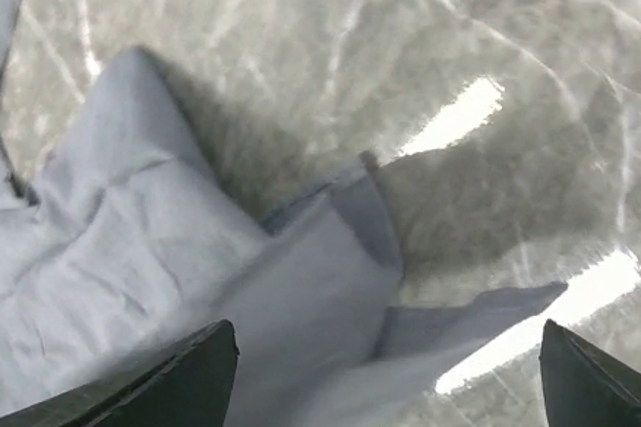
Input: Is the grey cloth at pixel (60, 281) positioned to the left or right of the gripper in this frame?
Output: left
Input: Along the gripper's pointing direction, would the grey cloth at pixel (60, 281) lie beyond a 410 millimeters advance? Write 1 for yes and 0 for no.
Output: 0
